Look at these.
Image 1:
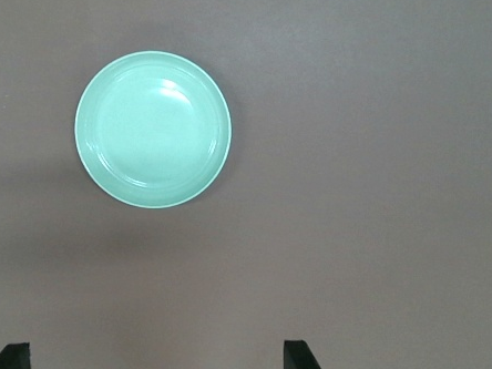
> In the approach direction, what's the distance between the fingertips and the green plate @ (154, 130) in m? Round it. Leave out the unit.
0.41
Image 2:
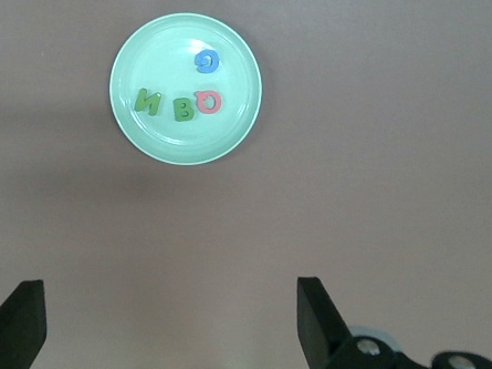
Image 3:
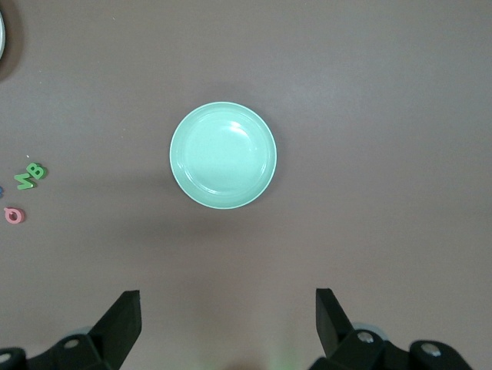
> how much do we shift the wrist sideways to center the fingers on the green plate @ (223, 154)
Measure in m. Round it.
0.03 to the left
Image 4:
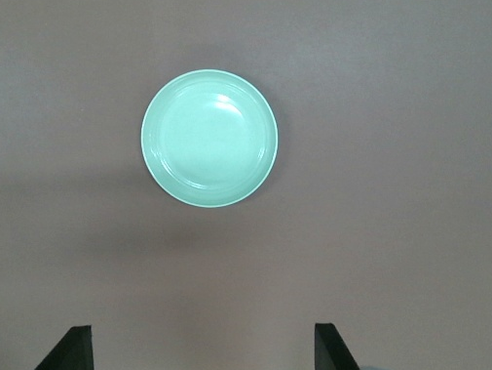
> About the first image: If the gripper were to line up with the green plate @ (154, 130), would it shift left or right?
left
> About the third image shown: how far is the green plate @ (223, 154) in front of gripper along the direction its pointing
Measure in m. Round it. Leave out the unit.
0.42
